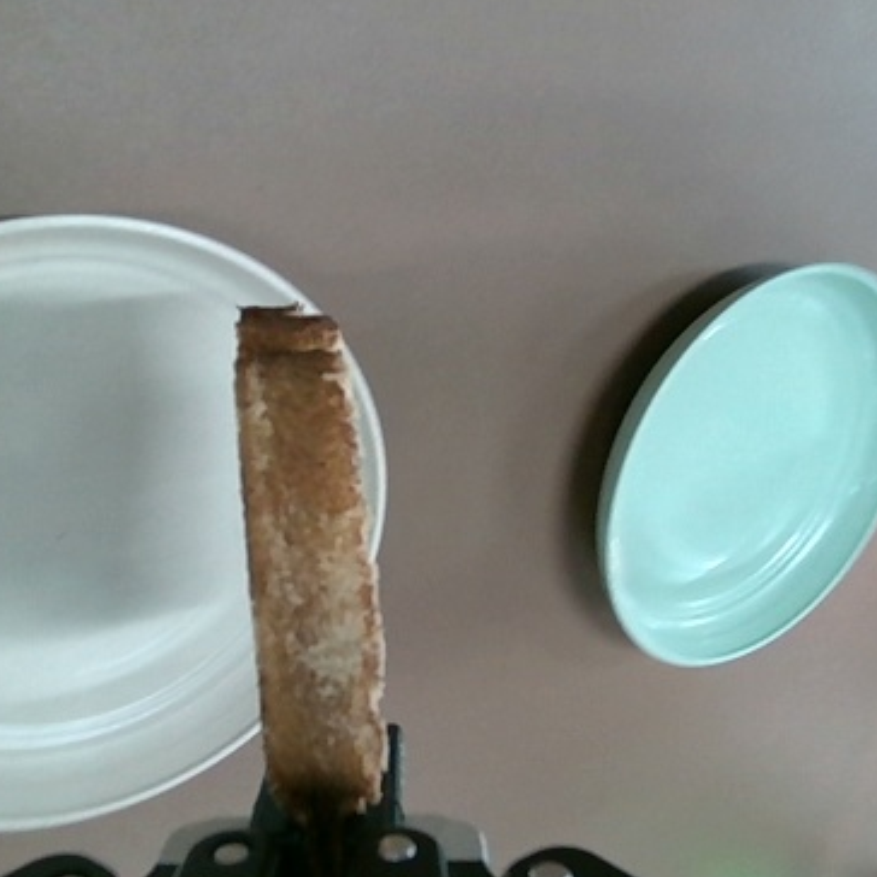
quick one: x, y, z of the bread slice from the camera in cm? axes x right, y down, z forward.
Answer: (-1.2, 1.1, 11.9)
